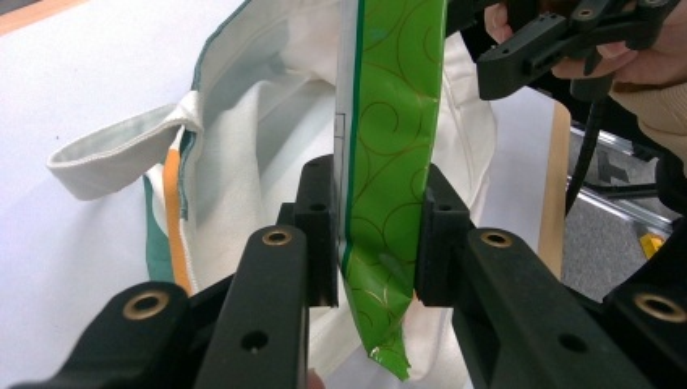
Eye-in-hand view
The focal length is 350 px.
depth excess of the spot at pixel 477,117 over the spot at pixel 425,266 (cm)	19.4
the spot at pixel 490,125 camera distance (cm)	26.6
the spot at pixel 196,21 depth (from camera) (cm)	38.4
